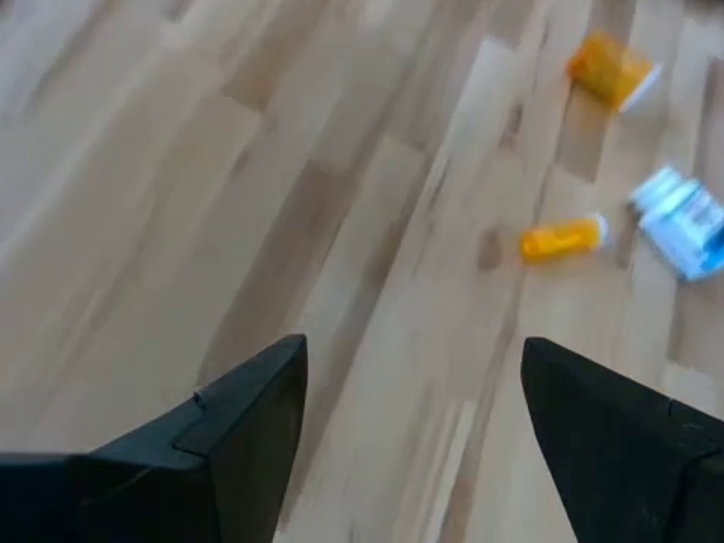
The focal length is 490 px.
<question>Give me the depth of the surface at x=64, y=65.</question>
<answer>The camera is 0.352 m from the surface at x=64, y=65.</answer>
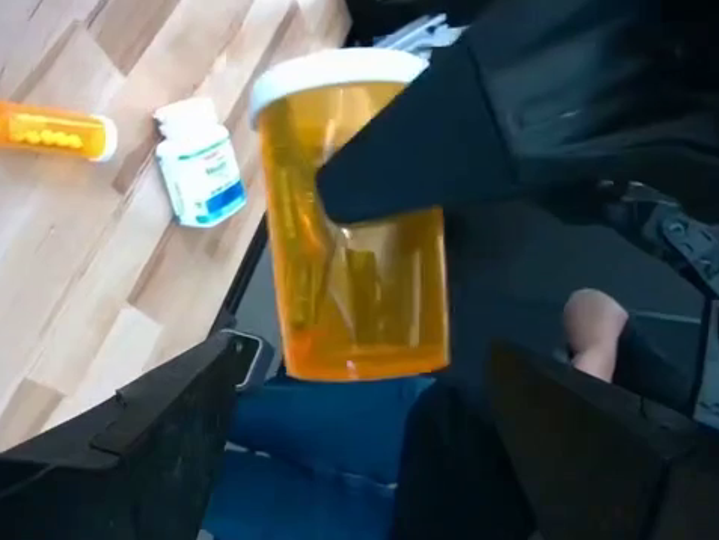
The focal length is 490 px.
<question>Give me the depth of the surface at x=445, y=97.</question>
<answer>The camera is 0.088 m from the surface at x=445, y=97.</answer>
